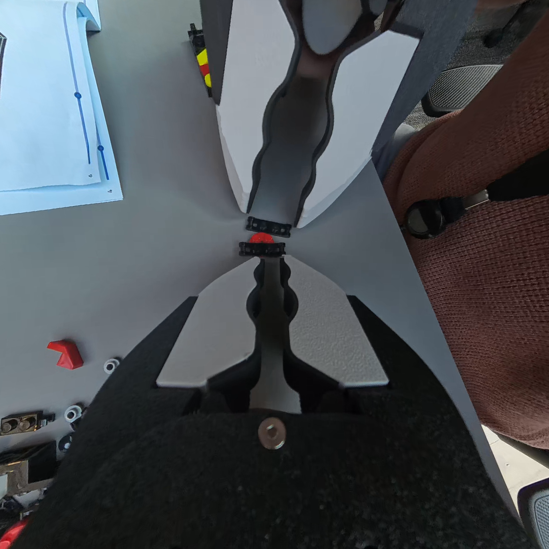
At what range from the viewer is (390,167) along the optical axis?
280 mm

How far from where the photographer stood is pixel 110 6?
16.3 cm

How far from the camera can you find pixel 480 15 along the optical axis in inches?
48.89

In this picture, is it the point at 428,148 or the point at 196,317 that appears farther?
the point at 428,148

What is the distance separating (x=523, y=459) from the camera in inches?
35.02

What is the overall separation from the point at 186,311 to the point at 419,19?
0.445 ft

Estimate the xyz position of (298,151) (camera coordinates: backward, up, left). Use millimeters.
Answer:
(-165, 88, -18)

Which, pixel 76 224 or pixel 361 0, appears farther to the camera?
pixel 76 224

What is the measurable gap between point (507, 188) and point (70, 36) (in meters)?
0.268

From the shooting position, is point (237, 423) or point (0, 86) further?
point (0, 86)

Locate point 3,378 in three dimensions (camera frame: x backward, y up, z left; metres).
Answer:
(-0.119, -0.054, 0.140)

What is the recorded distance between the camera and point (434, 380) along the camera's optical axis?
6.4 centimetres

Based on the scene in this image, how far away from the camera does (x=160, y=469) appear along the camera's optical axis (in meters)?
0.044

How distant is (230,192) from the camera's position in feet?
0.504

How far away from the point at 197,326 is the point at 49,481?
10.6cm

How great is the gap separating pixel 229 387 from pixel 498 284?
0.186 metres

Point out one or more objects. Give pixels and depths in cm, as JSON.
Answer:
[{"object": "open instruction booklet", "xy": [44, 119], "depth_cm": 13.0}]

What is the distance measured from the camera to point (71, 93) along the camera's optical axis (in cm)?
13.1
